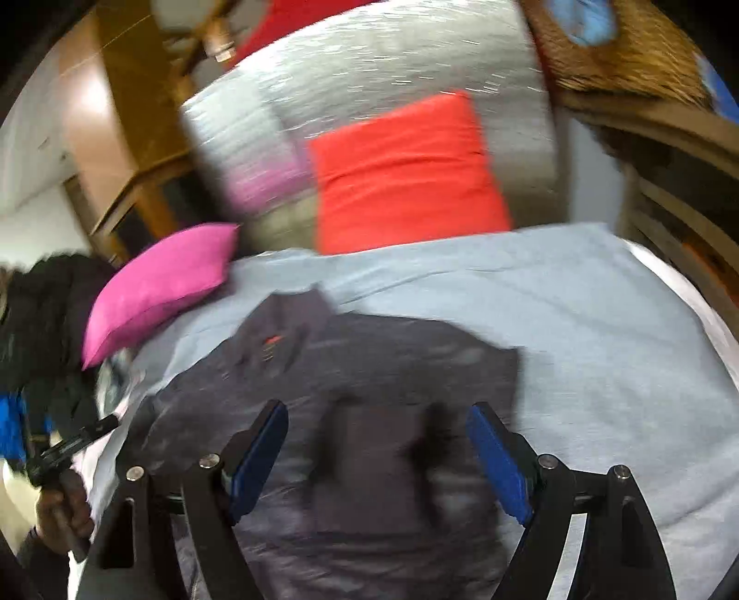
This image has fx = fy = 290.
> In this picture, how far from the camera is the spot at 471,96?
The depth is 46.6 centimetres.
> How far from the camera would you say the spot at 386,231 is?
Looks like 51.4 centimetres.
> Tell me if the spot at 302,229 is farther away than the spot at 502,444. (Y/N)
Y
> Roughly how far is the spot at 386,231 from the spot at 450,92 in the actual scene?
Looks like 38.8 centimetres.
> I'd like the distance from the camera to the spot at 166,148.
Its depth is about 60.3 centimetres.
> Quick one: depth of the spot at 450,92?
Close to 47.3 centimetres.
> What's the distance from my viewpoint to the spot at 549,426?
Looks like 18.0 centimetres.
> Calculate the distance from the spot at 549,426 to the spot at 471,96.
They're about 66.5 centimetres apart.
